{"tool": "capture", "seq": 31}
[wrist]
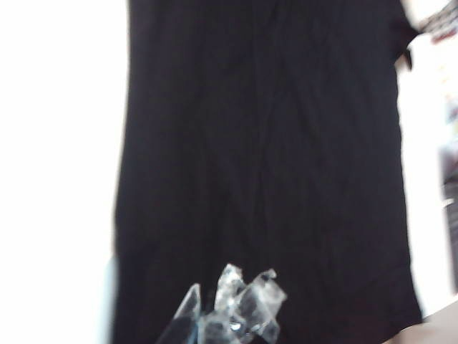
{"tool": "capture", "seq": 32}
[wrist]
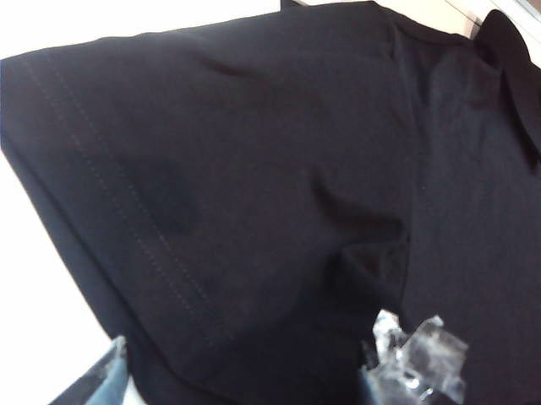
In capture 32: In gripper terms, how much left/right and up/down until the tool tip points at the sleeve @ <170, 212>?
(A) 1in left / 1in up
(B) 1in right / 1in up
A
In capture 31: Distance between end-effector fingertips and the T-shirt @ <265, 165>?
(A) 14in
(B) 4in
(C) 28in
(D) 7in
D
